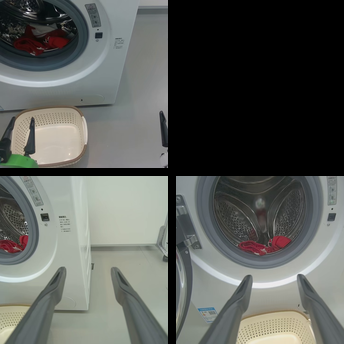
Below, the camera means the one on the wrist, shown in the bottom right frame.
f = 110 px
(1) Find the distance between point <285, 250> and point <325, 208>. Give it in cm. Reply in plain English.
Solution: Somewhere around 15.7 cm.
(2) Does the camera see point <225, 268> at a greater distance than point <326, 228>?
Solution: yes
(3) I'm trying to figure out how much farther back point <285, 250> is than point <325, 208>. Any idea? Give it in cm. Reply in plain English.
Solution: It's 9.3 cm deeper.
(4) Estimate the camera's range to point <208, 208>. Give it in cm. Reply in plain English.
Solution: 28.1 cm, roughly.
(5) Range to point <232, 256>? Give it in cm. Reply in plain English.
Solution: 34.9 cm, roughly.
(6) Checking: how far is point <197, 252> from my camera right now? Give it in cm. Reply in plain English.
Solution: Somewhere near 33.3 cm.
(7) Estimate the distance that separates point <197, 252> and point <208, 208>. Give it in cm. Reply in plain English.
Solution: 12.2 cm or so.
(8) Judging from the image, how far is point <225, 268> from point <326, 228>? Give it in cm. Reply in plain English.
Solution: Best guess: 31.8 cm.
